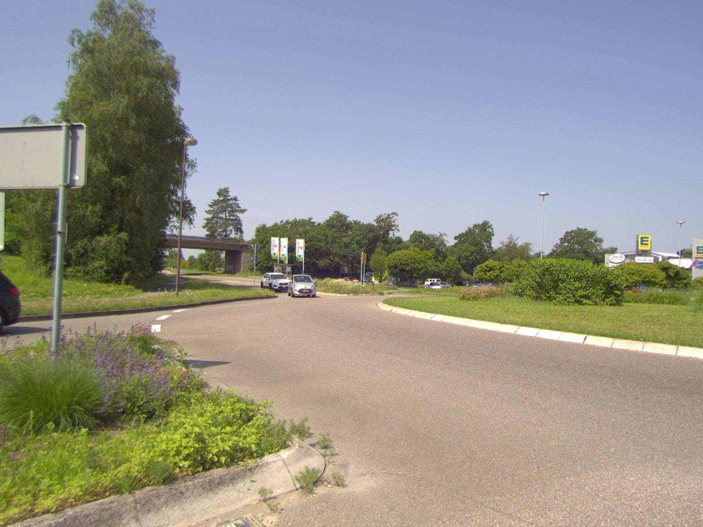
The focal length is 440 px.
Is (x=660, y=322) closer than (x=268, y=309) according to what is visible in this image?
Yes

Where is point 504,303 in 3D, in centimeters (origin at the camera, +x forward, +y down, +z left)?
(1551, 134, -536)

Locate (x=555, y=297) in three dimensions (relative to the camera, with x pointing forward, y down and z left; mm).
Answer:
(16704, 1245, -7689)

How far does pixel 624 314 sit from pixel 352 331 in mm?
7810

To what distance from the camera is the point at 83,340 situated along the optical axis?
626 cm

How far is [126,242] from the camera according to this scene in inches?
1184

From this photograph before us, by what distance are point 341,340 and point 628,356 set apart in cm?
491

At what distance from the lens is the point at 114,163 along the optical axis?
2852 centimetres

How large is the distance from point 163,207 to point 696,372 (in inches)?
1438

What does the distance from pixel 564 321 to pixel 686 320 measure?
10.4ft

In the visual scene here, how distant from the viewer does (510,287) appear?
18.1 m

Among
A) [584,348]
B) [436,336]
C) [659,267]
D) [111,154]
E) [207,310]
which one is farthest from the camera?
[659,267]

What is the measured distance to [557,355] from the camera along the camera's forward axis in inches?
287

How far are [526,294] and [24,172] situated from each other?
1654 centimetres

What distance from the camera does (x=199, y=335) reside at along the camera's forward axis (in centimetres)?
892

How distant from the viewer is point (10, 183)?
5418 mm

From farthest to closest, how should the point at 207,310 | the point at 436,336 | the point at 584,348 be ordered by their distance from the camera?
the point at 207,310 → the point at 436,336 → the point at 584,348

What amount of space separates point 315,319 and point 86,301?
780cm

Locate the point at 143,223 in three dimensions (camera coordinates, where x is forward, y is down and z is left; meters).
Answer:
(30.40, -2.73, 14.61)

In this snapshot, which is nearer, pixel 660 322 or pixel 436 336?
pixel 436 336

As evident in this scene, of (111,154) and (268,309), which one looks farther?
(111,154)

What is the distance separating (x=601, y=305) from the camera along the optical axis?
13.9 metres

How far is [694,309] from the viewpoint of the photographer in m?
13.1
